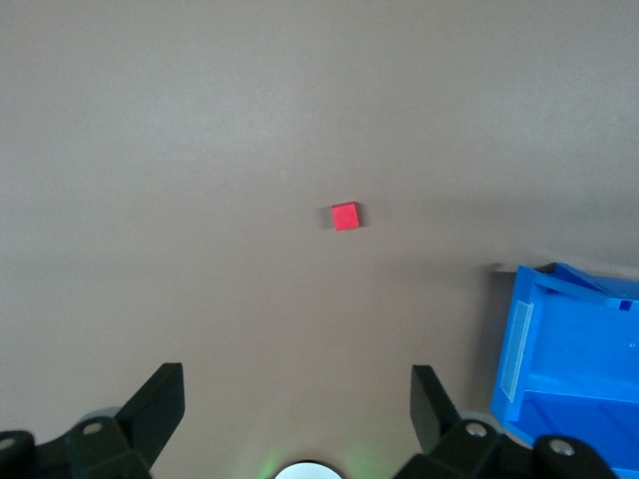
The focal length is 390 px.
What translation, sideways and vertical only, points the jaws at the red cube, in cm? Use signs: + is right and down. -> (4, -7)
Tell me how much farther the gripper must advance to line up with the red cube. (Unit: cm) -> 43
